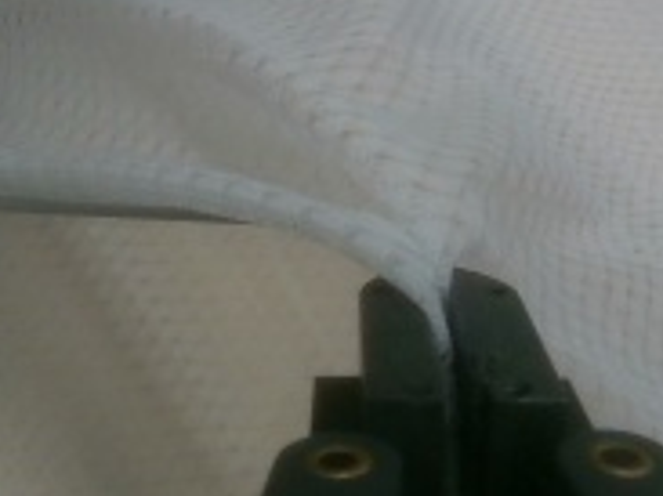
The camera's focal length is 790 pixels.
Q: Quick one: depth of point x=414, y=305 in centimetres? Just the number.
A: 10.6
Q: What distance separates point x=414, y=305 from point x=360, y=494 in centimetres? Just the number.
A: 4.3
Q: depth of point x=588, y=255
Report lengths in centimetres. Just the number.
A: 22.6
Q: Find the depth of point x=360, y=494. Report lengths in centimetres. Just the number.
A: 6.6
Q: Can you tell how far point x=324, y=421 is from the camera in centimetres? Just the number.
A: 8.7
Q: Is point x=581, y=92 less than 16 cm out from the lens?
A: no
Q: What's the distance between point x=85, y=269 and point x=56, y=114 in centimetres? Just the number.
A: 4.2
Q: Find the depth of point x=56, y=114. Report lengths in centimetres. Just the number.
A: 20.1
